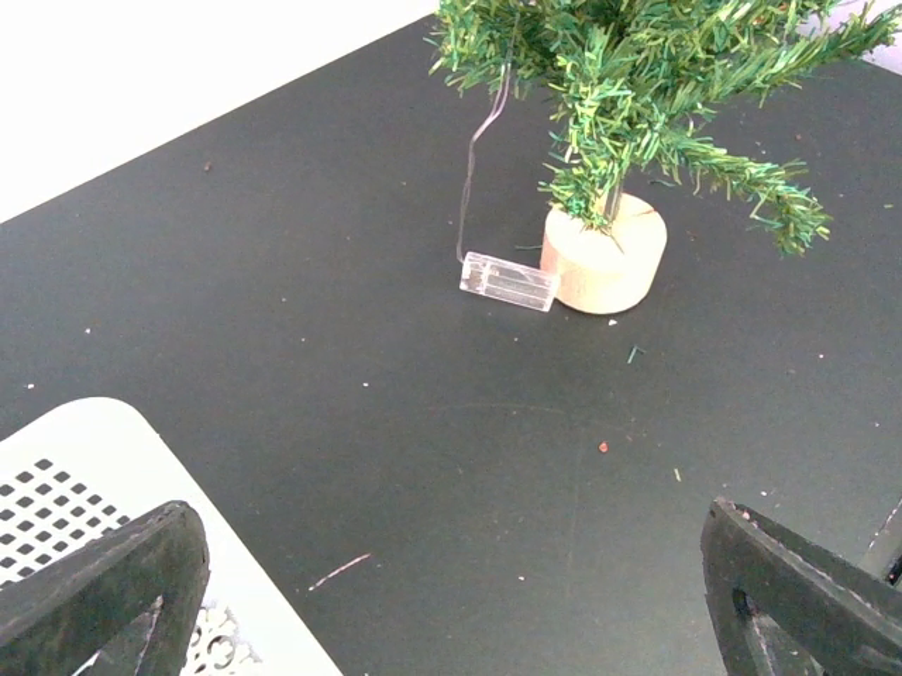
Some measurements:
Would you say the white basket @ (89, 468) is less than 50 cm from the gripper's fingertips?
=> yes
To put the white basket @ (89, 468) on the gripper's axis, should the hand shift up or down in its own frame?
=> down
